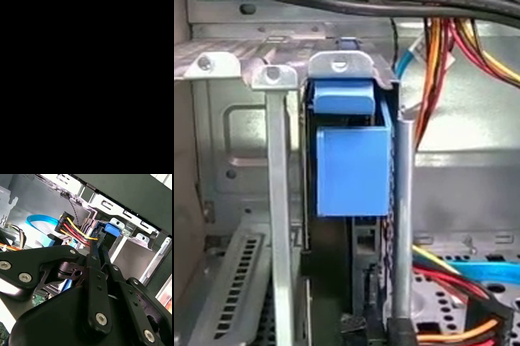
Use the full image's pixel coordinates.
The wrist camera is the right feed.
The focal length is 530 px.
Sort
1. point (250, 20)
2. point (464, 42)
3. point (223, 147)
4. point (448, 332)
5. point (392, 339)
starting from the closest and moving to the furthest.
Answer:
point (392, 339) → point (464, 42) → point (448, 332) → point (250, 20) → point (223, 147)

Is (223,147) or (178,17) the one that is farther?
(223,147)

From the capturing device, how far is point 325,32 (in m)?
0.281

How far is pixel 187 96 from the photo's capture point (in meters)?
0.287

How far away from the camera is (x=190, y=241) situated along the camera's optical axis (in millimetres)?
281

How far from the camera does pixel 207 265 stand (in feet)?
0.971

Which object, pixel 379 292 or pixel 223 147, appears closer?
pixel 379 292

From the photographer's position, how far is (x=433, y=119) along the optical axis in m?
0.310

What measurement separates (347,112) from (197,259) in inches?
7.12

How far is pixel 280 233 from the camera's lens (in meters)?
0.160

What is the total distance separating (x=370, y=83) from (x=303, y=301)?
74 millimetres

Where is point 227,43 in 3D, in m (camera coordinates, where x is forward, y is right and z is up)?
(0.266, -0.061, 0.067)

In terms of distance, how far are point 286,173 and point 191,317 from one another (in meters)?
0.125

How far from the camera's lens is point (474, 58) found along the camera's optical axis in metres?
0.220

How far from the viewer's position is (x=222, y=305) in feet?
0.808

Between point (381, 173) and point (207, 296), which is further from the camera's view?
point (207, 296)

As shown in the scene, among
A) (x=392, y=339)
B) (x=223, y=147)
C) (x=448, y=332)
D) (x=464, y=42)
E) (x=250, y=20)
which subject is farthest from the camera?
(x=223, y=147)

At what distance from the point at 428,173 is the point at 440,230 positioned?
39mm

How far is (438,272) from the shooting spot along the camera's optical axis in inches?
8.46

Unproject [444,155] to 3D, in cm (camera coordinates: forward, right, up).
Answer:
(31.7, 5.9, 1.1)

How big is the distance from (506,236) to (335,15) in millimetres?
174

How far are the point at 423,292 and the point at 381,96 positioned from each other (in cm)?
16.3

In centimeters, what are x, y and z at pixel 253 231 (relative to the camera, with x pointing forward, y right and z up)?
(31.8, -5.6, -3.5)
